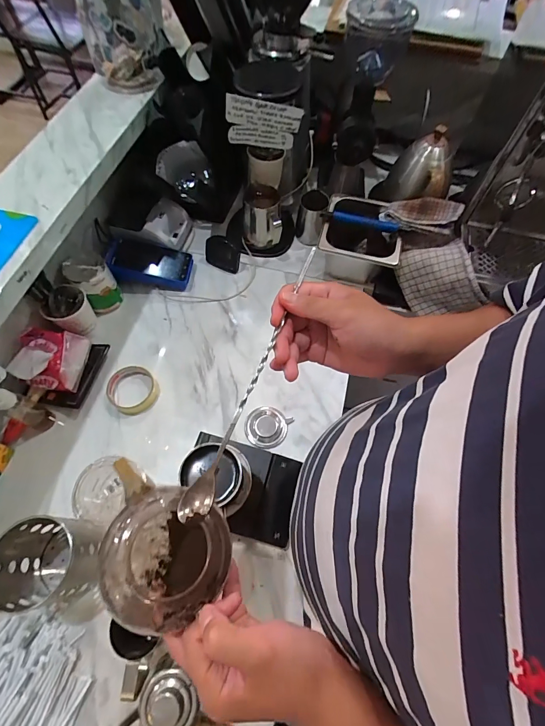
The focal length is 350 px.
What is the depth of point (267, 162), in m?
0.620
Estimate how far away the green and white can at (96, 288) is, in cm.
67.4
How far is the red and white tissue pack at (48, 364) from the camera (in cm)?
59.5
